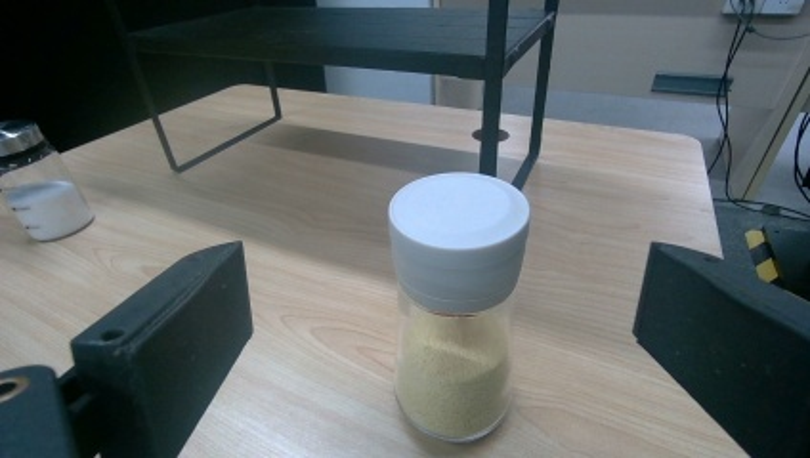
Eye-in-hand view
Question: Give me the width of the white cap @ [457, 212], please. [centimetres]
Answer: About 7.0 centimetres

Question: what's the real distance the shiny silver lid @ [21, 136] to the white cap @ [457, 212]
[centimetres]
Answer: About 51.5 centimetres

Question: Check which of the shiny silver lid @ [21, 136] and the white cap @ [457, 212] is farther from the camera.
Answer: The shiny silver lid

